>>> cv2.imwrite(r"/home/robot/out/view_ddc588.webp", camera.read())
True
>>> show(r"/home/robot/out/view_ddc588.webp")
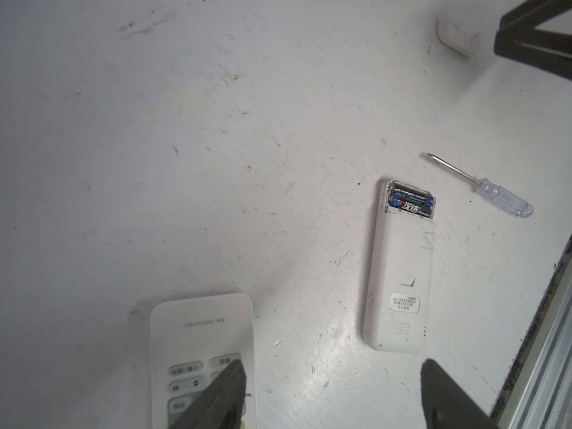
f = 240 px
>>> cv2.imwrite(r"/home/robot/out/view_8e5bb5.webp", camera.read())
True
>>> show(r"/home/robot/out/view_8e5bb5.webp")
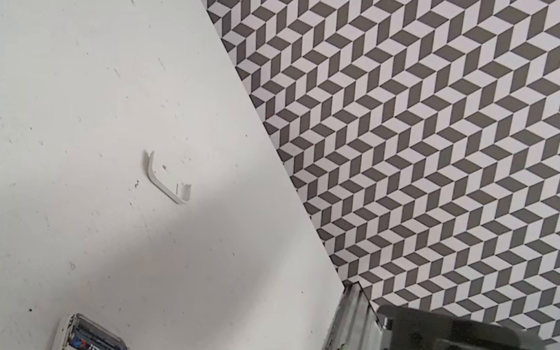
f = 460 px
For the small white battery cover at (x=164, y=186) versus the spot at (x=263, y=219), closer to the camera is the small white battery cover at (x=164, y=186).
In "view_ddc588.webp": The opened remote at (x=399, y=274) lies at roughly 17.7 cm from the camera.
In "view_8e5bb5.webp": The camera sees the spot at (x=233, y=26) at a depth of 78.3 cm.
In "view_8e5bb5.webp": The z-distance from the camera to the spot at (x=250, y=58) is 78.6 cm.
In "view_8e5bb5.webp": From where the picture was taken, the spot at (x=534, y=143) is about 71.3 cm away.
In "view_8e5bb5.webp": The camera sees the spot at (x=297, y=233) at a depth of 69.2 cm.
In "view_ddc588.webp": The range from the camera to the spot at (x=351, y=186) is 20.0 cm.
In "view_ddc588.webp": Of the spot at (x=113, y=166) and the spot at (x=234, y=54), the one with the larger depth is the spot at (x=234, y=54).
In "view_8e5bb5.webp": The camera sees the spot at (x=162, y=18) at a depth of 62.3 cm.
